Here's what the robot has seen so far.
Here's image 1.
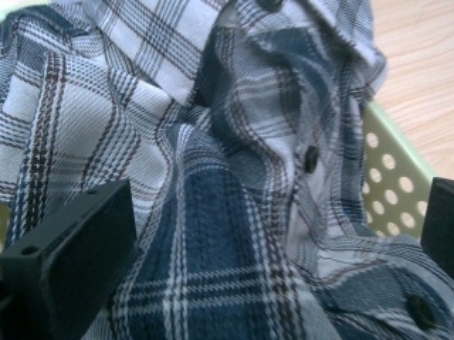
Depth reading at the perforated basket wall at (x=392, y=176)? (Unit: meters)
roughly 0.161 m
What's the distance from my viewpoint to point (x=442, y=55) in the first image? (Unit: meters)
roughly 0.303 m
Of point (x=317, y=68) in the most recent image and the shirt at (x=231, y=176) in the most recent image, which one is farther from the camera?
point (x=317, y=68) in the most recent image
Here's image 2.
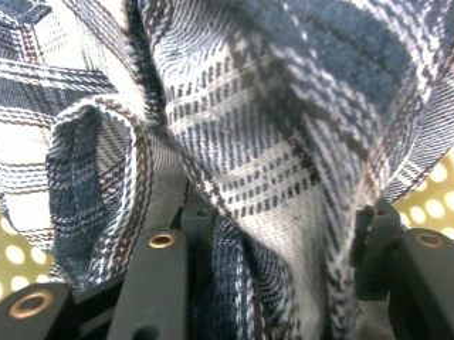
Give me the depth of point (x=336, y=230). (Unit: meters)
roughly 0.061 m
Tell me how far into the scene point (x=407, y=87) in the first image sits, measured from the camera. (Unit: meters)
roughly 0.280 m
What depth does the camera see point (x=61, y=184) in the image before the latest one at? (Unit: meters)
roughly 0.107 m
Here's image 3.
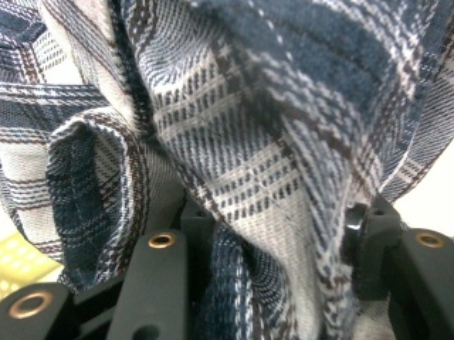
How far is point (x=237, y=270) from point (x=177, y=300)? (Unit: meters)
roughly 0.020 m
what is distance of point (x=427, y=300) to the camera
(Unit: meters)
roughly 0.054 m
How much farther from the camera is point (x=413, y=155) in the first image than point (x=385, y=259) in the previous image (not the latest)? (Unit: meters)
0.076 m
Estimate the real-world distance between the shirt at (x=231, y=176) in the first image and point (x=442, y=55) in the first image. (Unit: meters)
roughly 0.331 m
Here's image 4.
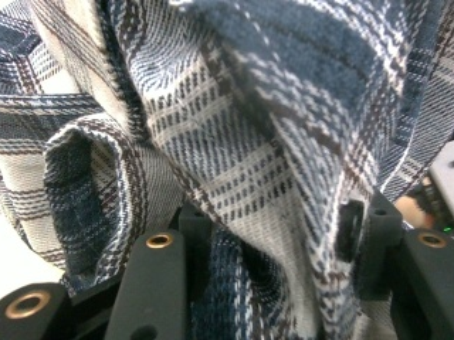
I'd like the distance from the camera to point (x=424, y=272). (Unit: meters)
roughly 0.058 m
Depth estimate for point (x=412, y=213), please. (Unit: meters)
roughly 0.251 m
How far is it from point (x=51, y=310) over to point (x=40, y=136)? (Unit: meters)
roughly 0.056 m
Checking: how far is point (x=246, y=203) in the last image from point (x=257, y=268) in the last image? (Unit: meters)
roughly 0.018 m
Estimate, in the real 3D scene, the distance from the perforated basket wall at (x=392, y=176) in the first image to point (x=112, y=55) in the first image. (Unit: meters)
roughly 0.155 m
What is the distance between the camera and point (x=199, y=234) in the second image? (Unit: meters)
roughly 0.074 m
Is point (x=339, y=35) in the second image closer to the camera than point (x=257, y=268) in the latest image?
yes
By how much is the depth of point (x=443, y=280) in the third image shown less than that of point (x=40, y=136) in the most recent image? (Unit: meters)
0.037 m
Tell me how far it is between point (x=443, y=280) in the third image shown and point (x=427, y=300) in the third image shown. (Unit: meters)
roughly 0.005 m
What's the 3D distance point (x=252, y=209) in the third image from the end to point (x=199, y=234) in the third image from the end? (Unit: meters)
roughly 0.017 m
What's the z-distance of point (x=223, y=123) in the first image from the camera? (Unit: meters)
roughly 0.120 m
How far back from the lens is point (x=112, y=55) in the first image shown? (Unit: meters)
roughly 0.150 m
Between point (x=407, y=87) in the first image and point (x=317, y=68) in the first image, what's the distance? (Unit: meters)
roughly 0.221 m
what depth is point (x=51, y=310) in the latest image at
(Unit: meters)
roughly 0.055 m
